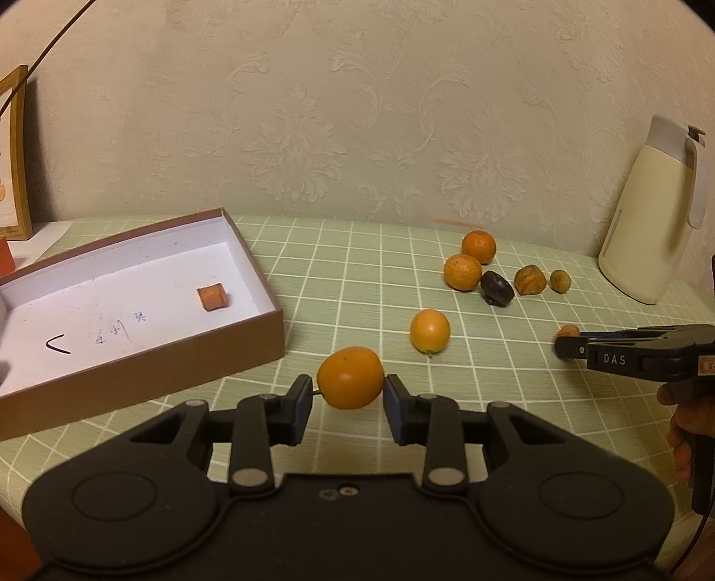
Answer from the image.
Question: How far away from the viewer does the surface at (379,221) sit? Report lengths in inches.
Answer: 18.5 in

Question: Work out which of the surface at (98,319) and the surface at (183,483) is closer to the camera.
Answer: The surface at (183,483)

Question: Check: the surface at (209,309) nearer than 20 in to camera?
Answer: Yep

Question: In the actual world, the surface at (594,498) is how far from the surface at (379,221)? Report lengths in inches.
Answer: 17.9 in

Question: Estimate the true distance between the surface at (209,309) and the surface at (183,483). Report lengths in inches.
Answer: 9.7 in

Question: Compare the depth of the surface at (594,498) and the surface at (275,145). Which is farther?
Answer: The surface at (275,145)

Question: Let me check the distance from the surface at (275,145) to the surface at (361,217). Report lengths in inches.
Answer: 6.3 in

